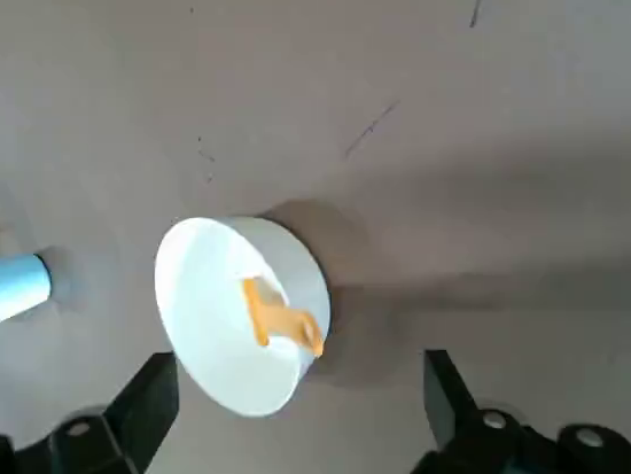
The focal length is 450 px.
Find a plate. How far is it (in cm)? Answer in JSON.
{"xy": [241, 315], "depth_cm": 30.1}
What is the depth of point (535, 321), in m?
0.197
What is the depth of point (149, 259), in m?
0.371
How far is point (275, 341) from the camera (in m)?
0.287
